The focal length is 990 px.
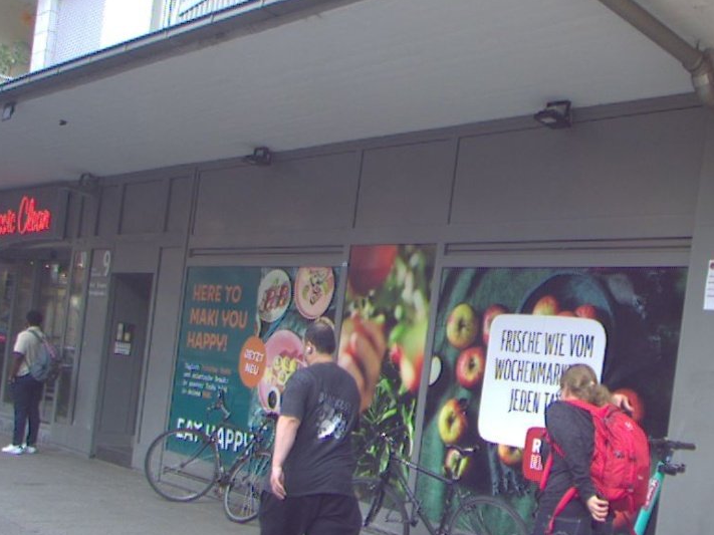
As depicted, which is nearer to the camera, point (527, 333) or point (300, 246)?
point (527, 333)

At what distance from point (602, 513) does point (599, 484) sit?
12 centimetres

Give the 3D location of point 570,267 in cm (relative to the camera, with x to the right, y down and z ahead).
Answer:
(150, 0, 691)

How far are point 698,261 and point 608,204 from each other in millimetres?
944

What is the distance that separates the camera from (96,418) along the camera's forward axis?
12468mm

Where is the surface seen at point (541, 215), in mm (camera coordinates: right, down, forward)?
(1349, -367, 7226)

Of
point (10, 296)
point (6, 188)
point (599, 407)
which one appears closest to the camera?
point (599, 407)

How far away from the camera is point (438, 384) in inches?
305

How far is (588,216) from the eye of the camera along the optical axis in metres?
6.86

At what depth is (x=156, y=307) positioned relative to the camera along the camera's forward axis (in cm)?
1162

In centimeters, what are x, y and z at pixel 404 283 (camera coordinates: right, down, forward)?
(40, 13, 832)

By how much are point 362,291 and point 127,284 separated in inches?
194

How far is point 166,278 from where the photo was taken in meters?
11.6

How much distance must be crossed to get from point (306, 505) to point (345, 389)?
648 mm

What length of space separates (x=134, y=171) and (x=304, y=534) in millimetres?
7783

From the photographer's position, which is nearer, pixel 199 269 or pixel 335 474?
pixel 335 474

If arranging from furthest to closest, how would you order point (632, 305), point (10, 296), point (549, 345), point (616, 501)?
point (10, 296)
point (549, 345)
point (632, 305)
point (616, 501)

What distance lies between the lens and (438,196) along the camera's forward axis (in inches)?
321

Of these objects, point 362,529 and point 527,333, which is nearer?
point 362,529

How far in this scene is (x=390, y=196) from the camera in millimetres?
8631

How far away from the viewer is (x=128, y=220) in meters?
12.6

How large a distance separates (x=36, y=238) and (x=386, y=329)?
7.48 m

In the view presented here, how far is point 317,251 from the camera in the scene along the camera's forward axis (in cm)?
937
